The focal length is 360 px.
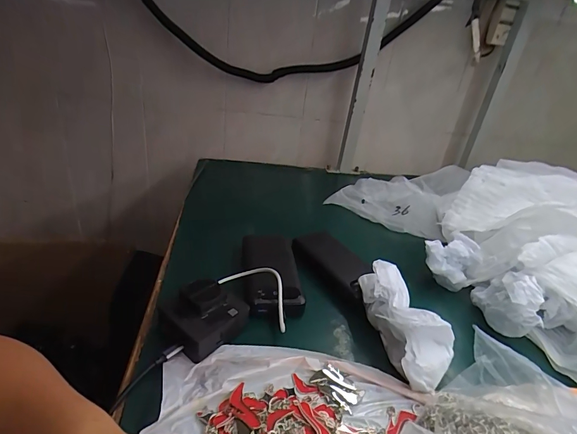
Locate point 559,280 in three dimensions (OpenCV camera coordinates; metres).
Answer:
(0.323, 0.075, 0.427)

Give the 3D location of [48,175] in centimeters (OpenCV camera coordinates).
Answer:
(-65.5, -11.2, 97.7)

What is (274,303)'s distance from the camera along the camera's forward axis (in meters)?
0.435

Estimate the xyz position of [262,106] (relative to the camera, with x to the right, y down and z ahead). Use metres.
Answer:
(-0.066, -0.285, 0.921)

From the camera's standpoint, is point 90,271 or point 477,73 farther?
point 477,73

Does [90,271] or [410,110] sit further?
[410,110]

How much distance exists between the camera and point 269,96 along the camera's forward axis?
911 mm

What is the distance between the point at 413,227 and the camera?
2.261ft

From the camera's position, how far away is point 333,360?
0.388 metres

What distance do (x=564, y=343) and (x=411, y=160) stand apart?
64.1cm

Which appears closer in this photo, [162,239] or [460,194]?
[460,194]

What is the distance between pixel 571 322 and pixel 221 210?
28.72 inches

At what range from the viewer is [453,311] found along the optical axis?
0.544 metres

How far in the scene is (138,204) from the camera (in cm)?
102.5

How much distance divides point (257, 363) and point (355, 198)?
0.471 meters

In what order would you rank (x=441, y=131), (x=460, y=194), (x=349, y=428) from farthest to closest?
(x=441, y=131) > (x=460, y=194) > (x=349, y=428)

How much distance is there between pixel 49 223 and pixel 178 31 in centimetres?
65.2

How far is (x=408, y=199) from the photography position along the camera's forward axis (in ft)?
2.333

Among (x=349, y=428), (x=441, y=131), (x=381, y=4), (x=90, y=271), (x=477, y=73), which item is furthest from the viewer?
(x=441, y=131)

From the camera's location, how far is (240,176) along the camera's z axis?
91.7 cm

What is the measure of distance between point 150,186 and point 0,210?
440 millimetres

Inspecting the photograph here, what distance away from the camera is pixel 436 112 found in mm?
962

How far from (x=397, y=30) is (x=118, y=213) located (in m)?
0.881
